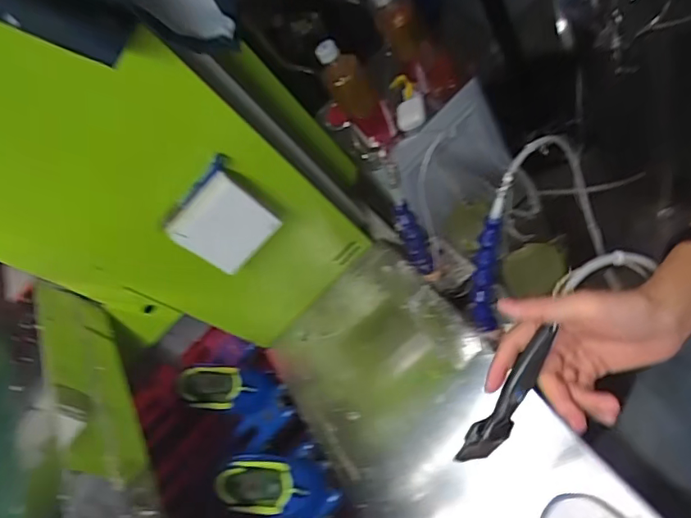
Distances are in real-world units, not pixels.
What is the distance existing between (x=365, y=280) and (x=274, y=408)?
0.24m

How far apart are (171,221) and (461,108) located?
0.51 m

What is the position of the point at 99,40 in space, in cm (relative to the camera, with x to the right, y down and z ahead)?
(-17.7, -15.7, 36.0)

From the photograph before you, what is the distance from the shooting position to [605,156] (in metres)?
1.19

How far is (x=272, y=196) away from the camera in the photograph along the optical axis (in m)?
0.61

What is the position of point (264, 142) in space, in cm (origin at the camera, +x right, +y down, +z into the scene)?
(-9.1, -13.1, 56.0)

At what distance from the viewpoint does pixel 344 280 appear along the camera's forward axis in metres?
0.75

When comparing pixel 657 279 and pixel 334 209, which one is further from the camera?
pixel 334 209

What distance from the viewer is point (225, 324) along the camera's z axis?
0.69 m

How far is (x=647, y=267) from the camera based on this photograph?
1.345 ft

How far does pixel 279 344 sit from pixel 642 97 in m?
0.99

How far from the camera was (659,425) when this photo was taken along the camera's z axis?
0.55m

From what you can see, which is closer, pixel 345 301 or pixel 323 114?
pixel 345 301

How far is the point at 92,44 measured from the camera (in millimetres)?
363

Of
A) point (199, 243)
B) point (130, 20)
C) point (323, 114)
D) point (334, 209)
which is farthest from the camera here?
point (323, 114)

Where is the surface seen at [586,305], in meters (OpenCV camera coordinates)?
(0.177, 0.034, 0.367)

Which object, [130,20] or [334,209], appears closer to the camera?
[130,20]

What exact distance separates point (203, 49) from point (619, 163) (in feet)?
3.65

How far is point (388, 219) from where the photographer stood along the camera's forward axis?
2.643 ft

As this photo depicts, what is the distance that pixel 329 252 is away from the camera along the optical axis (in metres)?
0.70

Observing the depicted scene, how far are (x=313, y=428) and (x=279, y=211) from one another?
28.5 cm

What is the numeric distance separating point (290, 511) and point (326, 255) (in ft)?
1.07

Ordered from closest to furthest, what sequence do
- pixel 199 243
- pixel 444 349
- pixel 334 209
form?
pixel 199 243 → pixel 444 349 → pixel 334 209
